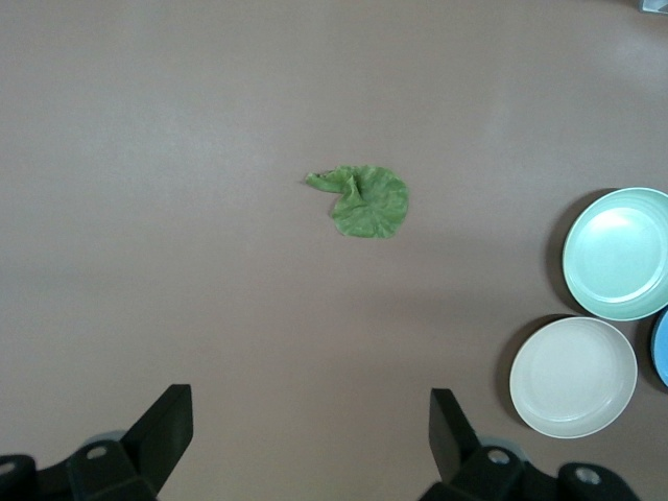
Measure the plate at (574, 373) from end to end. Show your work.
Actual span ≈ 19.6 cm
Endpoints: (515, 406), (630, 348)
Apparent span = √((630 − 515)² + (406 − 348)²) = 129 px
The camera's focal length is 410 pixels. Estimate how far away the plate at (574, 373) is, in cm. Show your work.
Depth = focal length × actual span / apparent span = 410 × 19.6 / 129 = 62.3 cm
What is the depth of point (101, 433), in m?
0.631
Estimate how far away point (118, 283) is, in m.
0.595
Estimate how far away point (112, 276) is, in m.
0.594
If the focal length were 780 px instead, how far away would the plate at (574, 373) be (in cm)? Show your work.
Depth = focal length × actual span / apparent span = 780 × 19.6 / 129 = 118.5 cm
